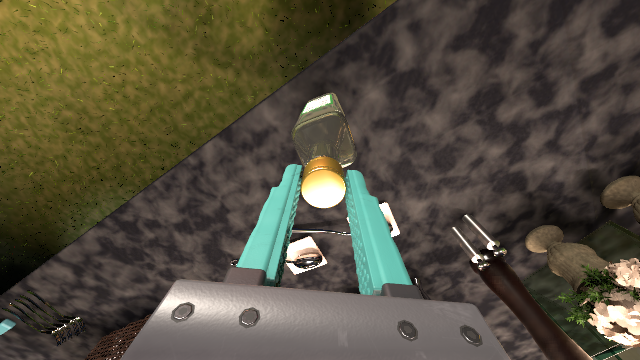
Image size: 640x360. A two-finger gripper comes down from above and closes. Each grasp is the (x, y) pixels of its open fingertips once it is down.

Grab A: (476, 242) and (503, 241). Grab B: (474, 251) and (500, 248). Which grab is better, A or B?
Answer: A

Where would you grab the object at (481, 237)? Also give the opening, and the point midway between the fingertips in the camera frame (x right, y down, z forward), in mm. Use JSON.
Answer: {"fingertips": [[479, 247], [500, 235]], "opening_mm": 43, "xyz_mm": [328, 119, 436]}

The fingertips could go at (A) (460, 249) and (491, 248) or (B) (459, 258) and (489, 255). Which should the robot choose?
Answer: B

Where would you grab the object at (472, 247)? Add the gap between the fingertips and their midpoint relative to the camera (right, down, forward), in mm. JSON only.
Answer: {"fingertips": [[464, 260], [485, 249]], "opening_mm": 44, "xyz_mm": [311, 150, 452]}

